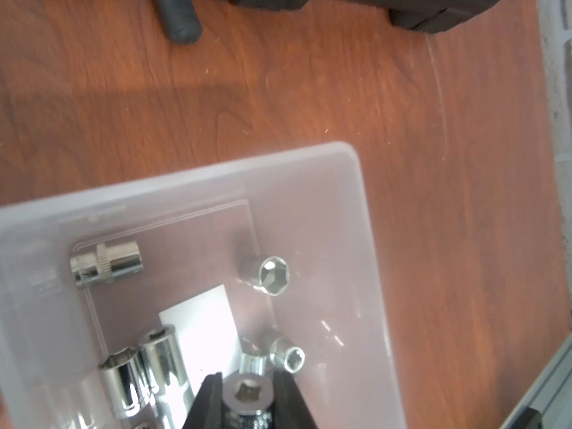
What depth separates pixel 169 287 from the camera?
5.12 inches

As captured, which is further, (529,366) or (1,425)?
(529,366)

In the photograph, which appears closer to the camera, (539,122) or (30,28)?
(30,28)

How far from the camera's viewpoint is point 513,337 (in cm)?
34.9

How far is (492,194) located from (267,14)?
0.974ft

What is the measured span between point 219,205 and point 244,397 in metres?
0.095

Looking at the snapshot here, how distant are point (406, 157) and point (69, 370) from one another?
0.855 feet

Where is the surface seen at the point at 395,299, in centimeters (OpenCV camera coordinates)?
(8.5, 6.4, 23.1)

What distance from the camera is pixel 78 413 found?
107 mm

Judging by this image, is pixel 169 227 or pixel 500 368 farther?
pixel 500 368

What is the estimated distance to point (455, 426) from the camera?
0.277 meters

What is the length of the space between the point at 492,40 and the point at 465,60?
0.212 feet

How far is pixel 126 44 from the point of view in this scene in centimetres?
12.5

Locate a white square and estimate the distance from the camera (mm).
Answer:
(202,325), 139 mm

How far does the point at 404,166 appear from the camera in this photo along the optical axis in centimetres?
24.3

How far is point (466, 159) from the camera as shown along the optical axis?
302 millimetres

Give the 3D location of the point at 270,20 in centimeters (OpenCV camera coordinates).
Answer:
(-1.1, -11.1, 17.2)

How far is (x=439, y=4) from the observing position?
0.677ft
